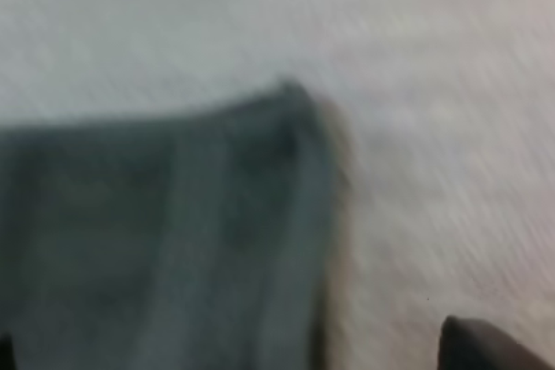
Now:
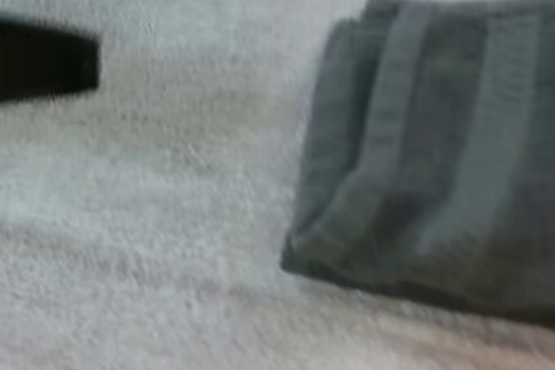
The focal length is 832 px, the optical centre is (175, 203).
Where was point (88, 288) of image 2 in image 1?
out of view
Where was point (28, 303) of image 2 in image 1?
out of view
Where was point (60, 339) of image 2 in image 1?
out of view
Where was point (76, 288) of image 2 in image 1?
out of view
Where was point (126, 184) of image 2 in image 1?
out of view
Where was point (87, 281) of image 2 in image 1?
out of view
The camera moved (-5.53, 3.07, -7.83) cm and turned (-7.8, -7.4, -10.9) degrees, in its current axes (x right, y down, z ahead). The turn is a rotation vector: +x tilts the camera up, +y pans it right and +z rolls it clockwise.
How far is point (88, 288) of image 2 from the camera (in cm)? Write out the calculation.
Same point in image 1: out of view, so can't triangulate
Estimated depth ≈ 46.0 cm
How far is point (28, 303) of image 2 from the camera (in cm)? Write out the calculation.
Same point in image 1: out of view, so can't triangulate
Estimated depth ≈ 47.5 cm
